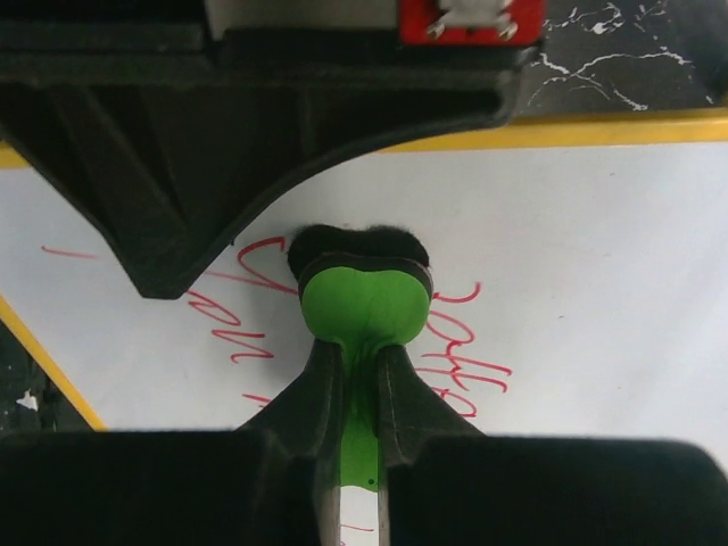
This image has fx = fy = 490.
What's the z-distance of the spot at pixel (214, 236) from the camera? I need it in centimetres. 12.7
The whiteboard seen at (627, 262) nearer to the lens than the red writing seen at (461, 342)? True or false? true
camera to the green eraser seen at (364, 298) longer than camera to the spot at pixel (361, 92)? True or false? true
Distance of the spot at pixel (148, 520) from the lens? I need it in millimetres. 31
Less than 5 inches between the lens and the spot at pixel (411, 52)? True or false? true
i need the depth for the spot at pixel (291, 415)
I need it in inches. 3.3
